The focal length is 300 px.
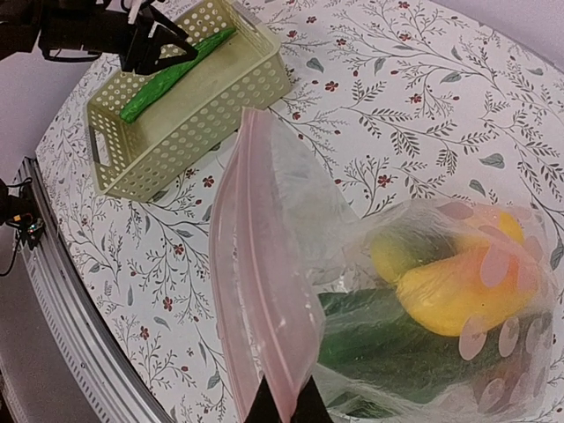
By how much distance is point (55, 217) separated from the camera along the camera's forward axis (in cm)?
49.5

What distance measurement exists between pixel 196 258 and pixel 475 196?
330mm

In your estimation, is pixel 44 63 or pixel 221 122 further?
pixel 44 63

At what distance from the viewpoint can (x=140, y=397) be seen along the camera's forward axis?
339 mm

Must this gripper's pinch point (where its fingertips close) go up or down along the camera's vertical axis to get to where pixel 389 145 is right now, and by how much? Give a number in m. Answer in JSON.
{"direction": "up", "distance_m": 0.124}

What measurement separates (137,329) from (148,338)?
0.025 meters

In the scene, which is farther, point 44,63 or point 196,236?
point 44,63

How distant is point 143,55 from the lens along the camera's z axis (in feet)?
0.995

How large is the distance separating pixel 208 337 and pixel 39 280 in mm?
443

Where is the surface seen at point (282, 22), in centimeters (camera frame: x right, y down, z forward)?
(-0.1, -29.9, 41.6)

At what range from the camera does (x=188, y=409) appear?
0.314 m

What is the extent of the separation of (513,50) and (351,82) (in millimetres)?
246

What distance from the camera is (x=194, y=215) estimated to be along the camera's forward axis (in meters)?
0.376

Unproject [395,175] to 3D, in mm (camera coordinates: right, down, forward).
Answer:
(121, -37, 307)

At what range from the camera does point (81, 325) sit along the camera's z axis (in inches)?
15.92

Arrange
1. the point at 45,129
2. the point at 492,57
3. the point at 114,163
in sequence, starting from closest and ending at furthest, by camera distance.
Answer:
the point at 492,57 < the point at 114,163 < the point at 45,129

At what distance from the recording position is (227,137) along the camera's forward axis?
392 millimetres

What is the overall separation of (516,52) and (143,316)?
0.634 meters

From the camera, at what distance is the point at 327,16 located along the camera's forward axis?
392mm

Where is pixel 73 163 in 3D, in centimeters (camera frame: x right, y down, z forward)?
(-43.0, -9.5, 51.0)

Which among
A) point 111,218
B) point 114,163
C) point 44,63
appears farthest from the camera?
point 44,63

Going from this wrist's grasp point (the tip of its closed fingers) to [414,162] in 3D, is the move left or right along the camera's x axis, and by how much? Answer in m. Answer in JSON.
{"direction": "right", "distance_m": 0.142}

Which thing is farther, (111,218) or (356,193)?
(111,218)

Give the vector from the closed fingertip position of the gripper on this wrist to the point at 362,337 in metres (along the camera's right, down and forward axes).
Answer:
(0.064, 0.053, 0.133)

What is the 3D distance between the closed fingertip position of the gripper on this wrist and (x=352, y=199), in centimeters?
24.3

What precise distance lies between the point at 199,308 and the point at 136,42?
1.076 feet

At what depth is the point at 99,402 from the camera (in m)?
0.359
